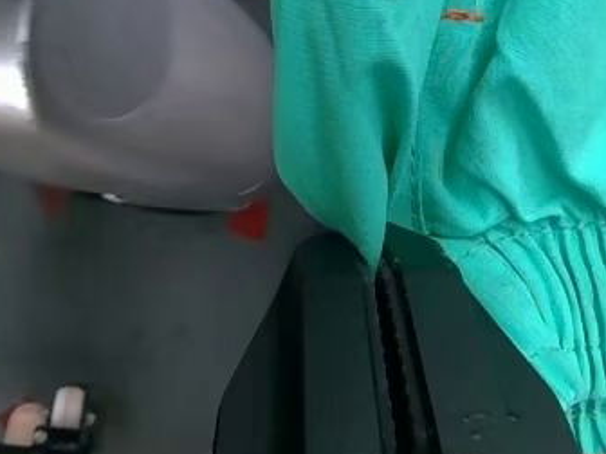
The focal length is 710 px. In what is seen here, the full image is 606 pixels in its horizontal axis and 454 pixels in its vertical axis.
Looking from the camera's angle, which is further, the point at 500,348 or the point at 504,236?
the point at 504,236

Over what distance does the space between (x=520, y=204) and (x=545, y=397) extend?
4.5 cm

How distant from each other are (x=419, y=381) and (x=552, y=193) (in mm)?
53

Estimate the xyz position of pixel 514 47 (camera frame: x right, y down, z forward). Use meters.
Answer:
(0.031, -0.026, 0.103)

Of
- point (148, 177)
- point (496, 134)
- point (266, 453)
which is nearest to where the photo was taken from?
point (266, 453)

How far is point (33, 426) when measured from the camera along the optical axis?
81.8 centimetres

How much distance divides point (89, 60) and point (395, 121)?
0.513 feet

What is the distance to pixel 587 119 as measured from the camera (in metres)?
0.10

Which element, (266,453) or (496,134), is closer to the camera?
(266,453)

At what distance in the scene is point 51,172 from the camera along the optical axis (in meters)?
0.24

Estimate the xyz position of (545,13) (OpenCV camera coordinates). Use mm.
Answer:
(36, -31, 103)

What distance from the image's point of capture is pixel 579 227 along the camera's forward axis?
0.11 meters

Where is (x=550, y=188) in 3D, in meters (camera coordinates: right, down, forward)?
(0.038, -0.006, 0.108)

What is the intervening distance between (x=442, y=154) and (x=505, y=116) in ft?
0.03

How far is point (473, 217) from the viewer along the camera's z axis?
0.11 metres

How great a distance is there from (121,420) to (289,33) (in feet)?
2.98

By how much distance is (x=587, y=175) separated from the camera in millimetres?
106

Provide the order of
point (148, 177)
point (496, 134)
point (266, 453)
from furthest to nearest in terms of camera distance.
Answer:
point (148, 177)
point (496, 134)
point (266, 453)

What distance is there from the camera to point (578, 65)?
10.1 cm

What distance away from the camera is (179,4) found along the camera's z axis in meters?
0.25

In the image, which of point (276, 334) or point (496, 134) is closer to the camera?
point (276, 334)

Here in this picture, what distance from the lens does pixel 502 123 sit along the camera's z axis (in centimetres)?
10.3
